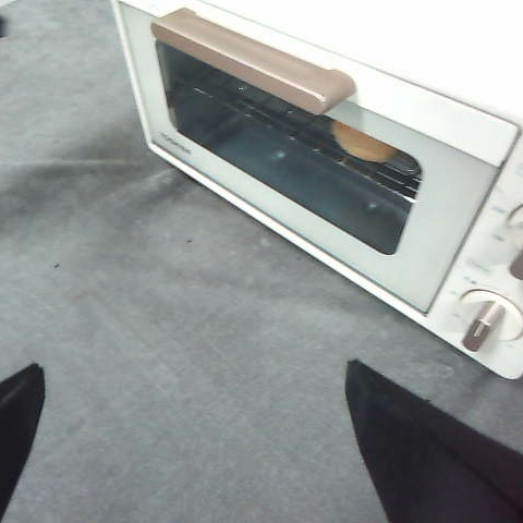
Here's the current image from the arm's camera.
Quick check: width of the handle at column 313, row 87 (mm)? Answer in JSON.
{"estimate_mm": 23}
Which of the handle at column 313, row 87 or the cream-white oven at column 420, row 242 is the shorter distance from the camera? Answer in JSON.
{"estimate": "handle"}
